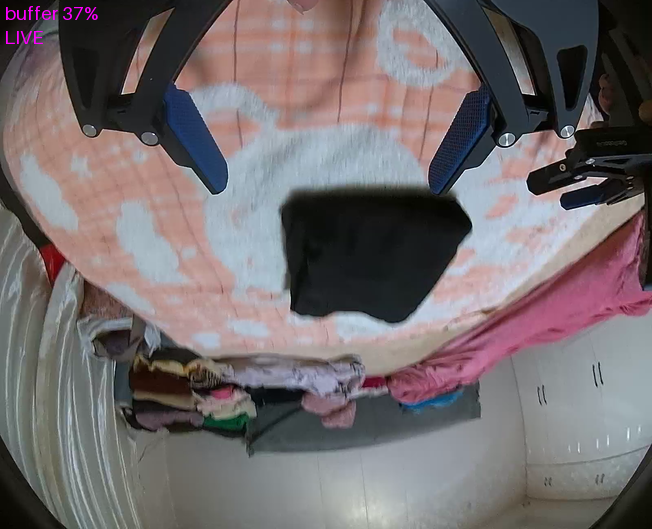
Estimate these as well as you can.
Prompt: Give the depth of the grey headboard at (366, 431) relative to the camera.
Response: ~1.74 m.

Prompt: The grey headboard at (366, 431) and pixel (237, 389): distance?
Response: ~1.14 m.

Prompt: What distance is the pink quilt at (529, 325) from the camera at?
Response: ~0.64 m.

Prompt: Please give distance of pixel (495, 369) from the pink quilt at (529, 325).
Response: ~2.21 m.

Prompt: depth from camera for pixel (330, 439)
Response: ~1.70 m.

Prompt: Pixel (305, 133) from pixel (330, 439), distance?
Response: ~2.21 m.

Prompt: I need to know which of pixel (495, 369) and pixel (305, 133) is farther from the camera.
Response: Pixel (495, 369).

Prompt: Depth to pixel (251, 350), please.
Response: ~0.74 m.

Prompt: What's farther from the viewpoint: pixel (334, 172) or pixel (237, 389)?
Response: Pixel (237, 389).

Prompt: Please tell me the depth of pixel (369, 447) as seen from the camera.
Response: ~1.78 m.

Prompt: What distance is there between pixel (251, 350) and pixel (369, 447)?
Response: ~1.85 m.

